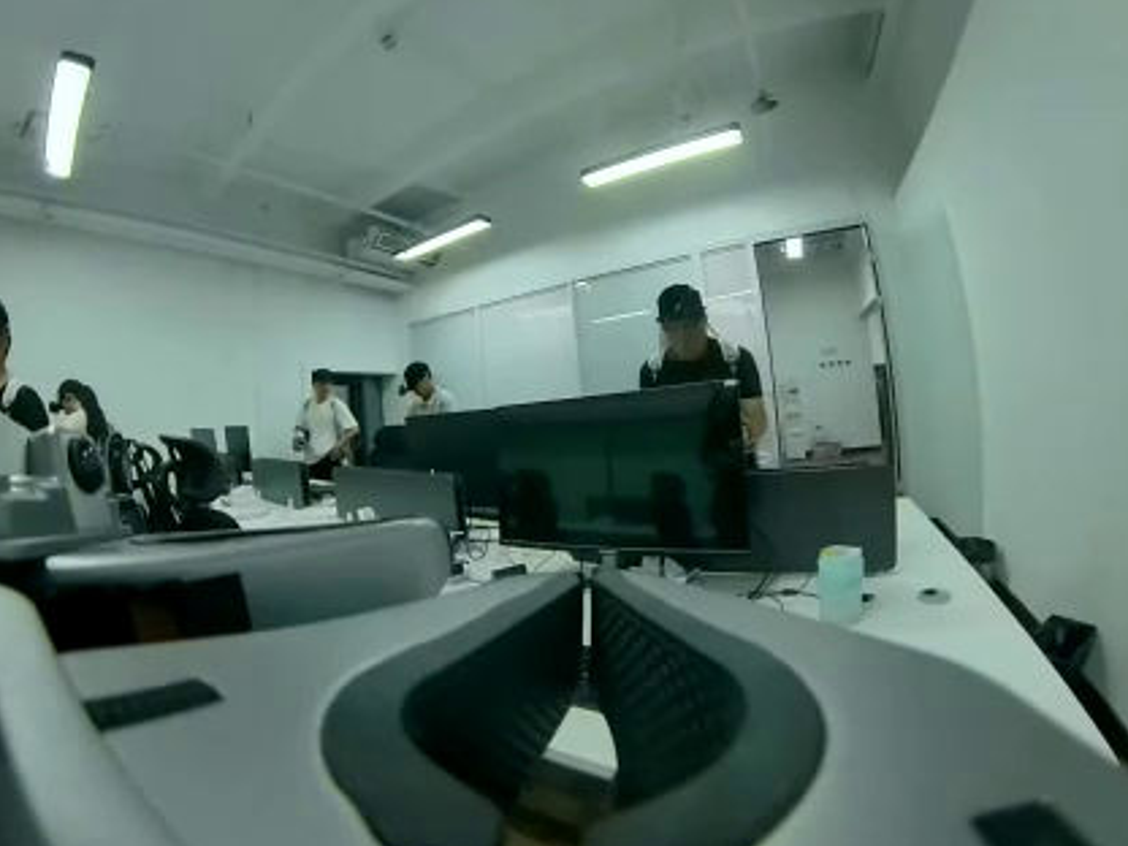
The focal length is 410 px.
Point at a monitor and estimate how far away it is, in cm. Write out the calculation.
Pixel: (633, 470)
Edges: (622, 394), (622, 551)
Apparent size = 551 - 394 = 157 px
True size ≈ 34.7 cm
Depth = focal length × true size / apparent size = 410 × 34.7 / 157 = 90.6 cm
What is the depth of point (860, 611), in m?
0.596
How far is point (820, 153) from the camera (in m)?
2.727
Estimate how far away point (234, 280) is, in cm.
328.4
